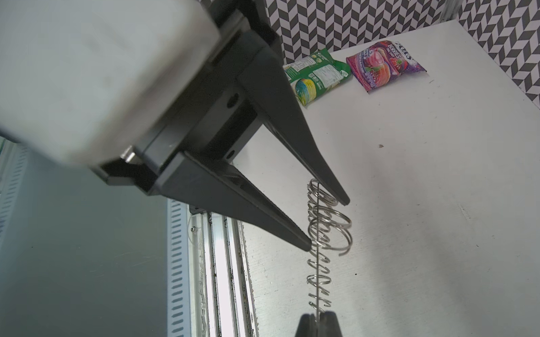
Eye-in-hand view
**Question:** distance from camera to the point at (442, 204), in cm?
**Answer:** 37.9 centimeters

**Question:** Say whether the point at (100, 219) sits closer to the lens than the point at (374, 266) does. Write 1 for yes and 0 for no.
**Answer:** 0

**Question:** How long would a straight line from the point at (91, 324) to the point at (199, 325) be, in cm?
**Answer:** 18.7 centimeters

